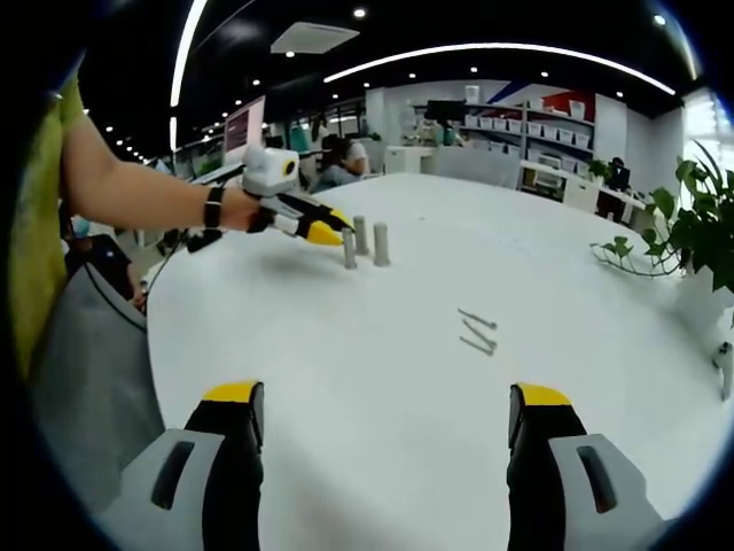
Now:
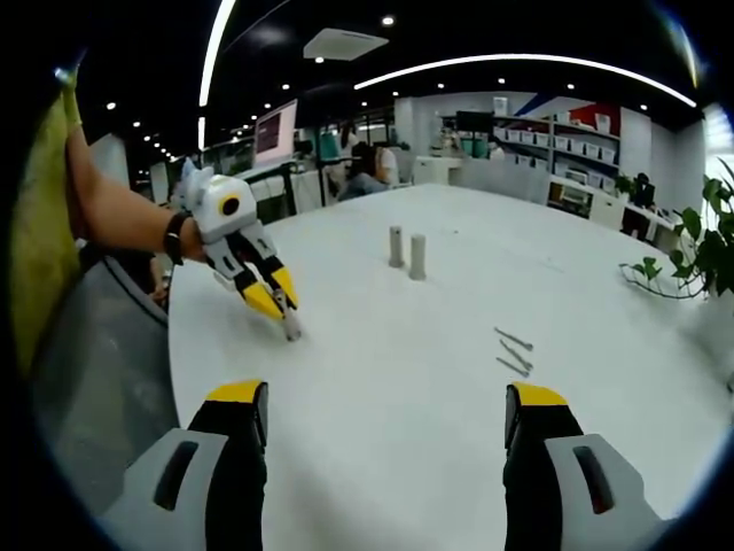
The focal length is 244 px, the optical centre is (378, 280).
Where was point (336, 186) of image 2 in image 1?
[307, 179]
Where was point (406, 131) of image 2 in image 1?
[377, 122]
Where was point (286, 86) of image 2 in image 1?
[256, 82]
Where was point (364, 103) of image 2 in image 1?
[334, 96]
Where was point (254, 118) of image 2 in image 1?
[224, 116]
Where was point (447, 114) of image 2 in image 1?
[419, 103]
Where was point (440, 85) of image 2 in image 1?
[412, 75]
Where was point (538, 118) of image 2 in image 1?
[511, 106]
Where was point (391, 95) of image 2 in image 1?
[362, 87]
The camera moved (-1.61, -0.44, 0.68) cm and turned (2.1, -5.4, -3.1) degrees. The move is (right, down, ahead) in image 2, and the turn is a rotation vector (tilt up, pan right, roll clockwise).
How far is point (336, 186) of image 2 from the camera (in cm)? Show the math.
In image 1: (307, 179)
Lens distortion: too large to triangulate
Depth by eye ≈ 237.8 cm
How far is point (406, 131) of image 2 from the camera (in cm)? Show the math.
In image 1: (377, 122)
Lens distortion: too large to triangulate
Depth by eye ≈ 519.6 cm
